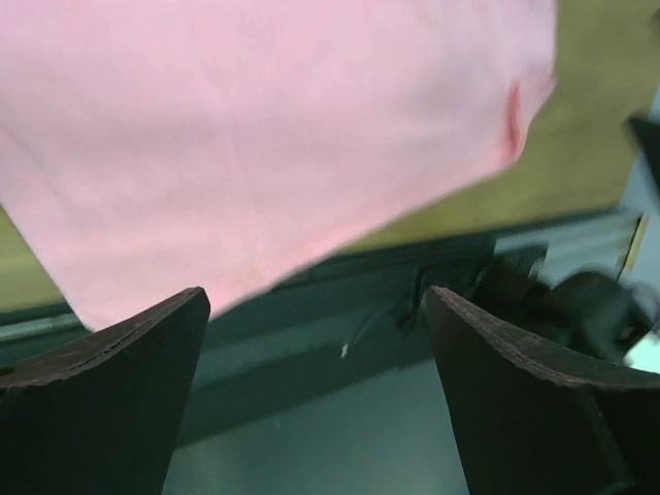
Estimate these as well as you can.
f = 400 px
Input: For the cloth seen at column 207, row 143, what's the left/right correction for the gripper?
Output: I'd say 7.4 cm to the left.
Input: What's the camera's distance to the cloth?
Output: The camera is 25.9 cm from the cloth.
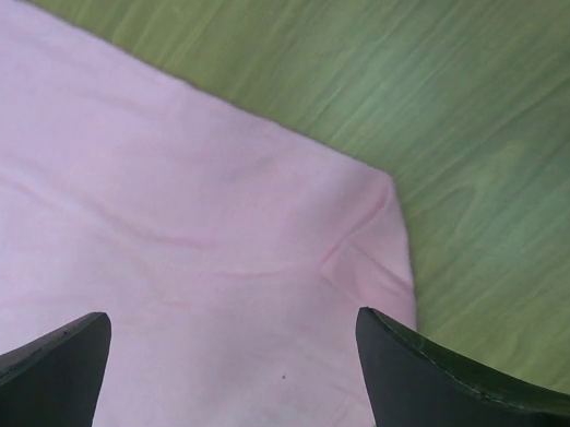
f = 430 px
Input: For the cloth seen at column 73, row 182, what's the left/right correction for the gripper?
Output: I'd say 10.7 cm to the left.
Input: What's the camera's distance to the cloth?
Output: The camera is 28.1 cm from the cloth.
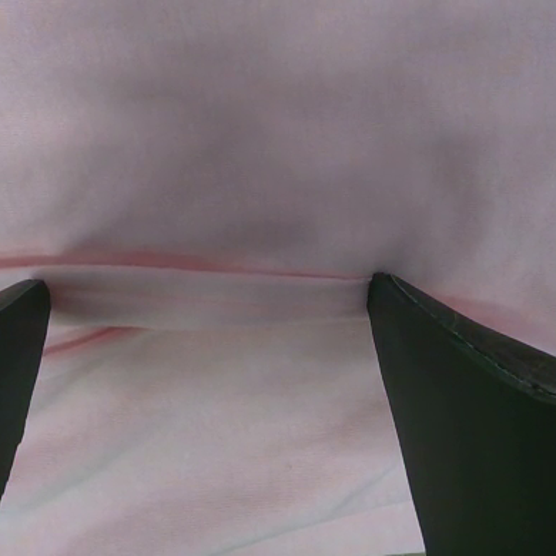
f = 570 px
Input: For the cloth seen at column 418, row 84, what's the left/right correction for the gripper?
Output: I'd say 5.0 cm to the right.
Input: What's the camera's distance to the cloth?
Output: The camera is 13.0 cm from the cloth.
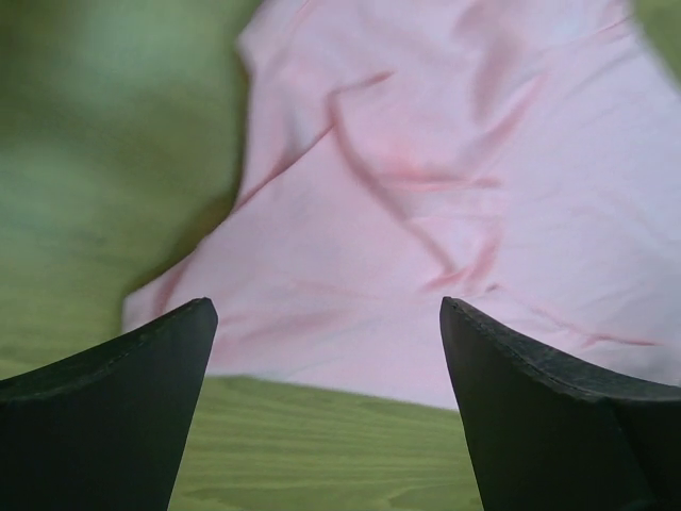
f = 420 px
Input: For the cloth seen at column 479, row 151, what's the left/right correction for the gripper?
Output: I'd say 9.9 cm to the right.
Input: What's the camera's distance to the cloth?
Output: The camera is 28.4 cm from the cloth.
